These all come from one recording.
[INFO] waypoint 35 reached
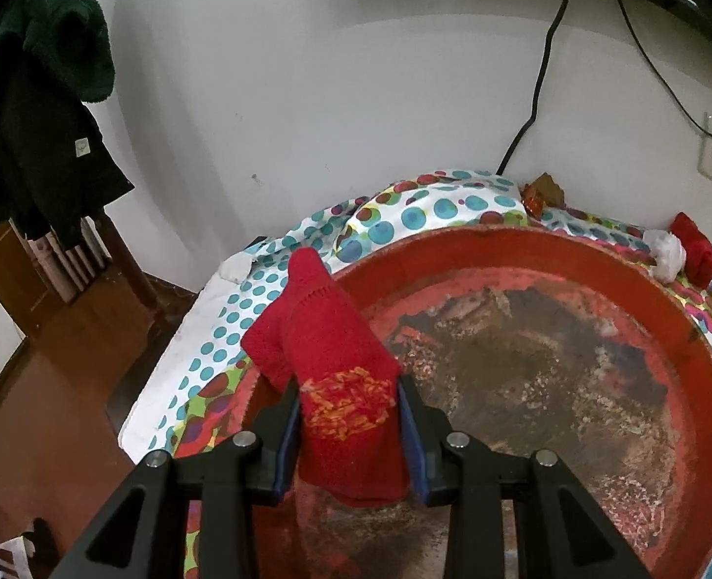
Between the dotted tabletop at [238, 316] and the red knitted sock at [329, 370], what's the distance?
16.2 in
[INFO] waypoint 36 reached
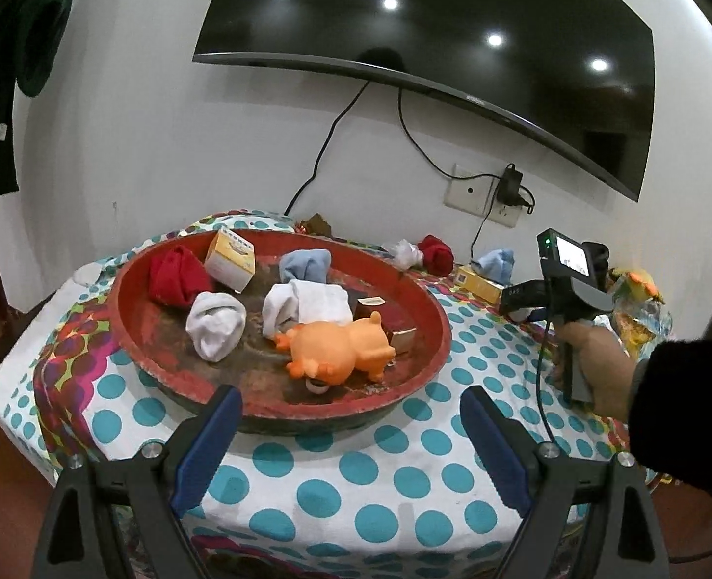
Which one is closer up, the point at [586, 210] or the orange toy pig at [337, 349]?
the orange toy pig at [337, 349]
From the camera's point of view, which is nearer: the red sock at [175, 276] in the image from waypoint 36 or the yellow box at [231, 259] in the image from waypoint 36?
the red sock
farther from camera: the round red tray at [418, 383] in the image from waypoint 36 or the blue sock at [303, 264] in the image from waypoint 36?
the blue sock
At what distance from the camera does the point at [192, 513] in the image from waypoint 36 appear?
4.4 in
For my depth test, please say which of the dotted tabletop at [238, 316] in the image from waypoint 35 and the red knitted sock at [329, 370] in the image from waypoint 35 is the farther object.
the dotted tabletop
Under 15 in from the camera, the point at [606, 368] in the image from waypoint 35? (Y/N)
Y
